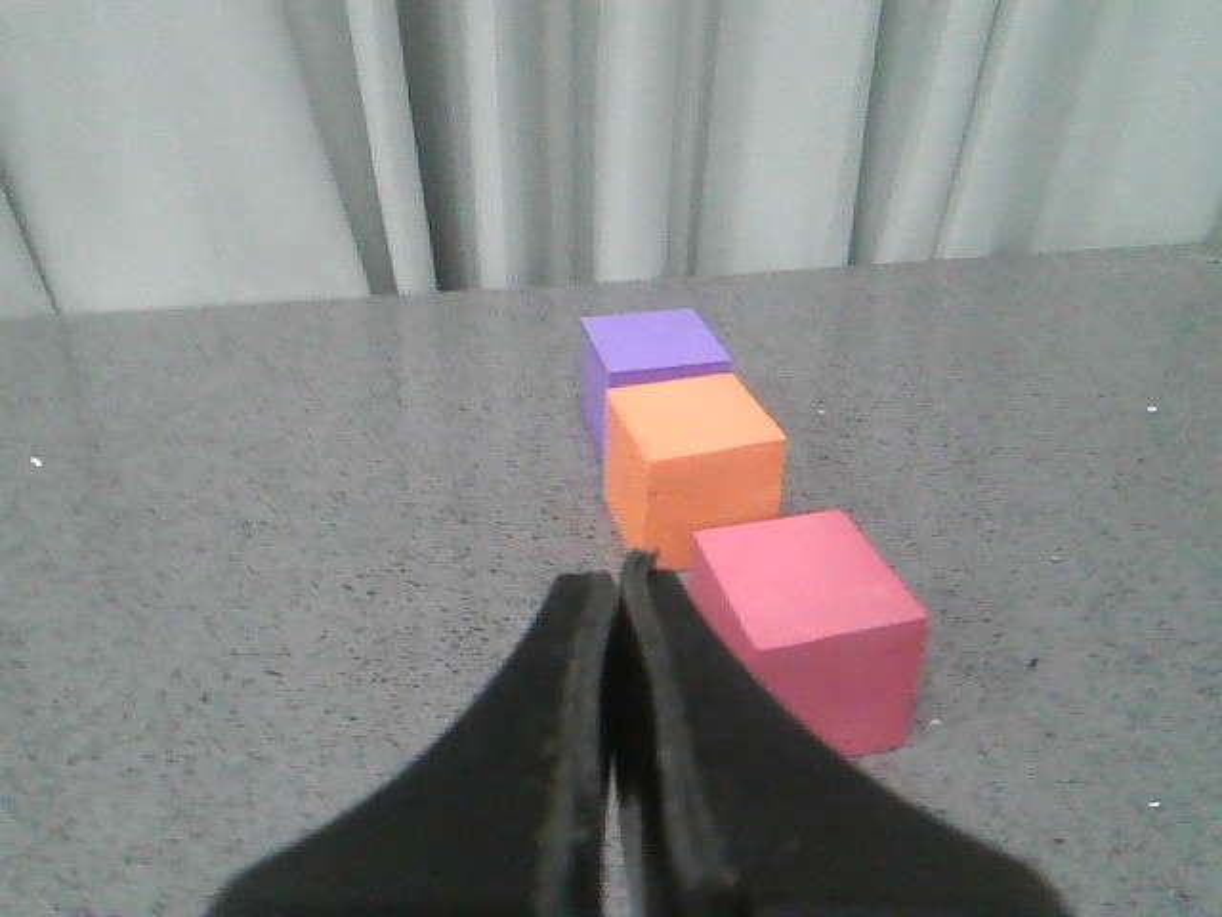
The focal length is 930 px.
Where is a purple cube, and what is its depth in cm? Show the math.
Pixel: (631, 348)
Edges: (583, 393), (697, 316)
Span in the image = √((697 - 583)² + (393 - 316)²) = 138 px
Actual span ≈ 7.0 cm
Distance from the camera = focal length × actual span / span in the image = 930 × 7.0 / 138 = 47.2 cm
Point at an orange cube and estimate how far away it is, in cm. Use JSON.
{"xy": [694, 444], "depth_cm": 37.8}
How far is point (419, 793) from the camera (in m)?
0.07
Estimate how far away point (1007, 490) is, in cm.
45.6
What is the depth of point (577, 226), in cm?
68.5
